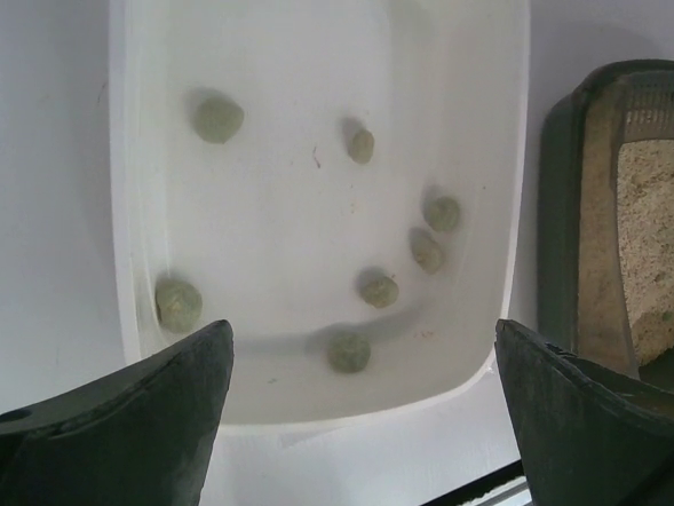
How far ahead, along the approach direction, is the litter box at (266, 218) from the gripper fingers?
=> Roughly 0.172 m.
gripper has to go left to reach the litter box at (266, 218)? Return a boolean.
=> true
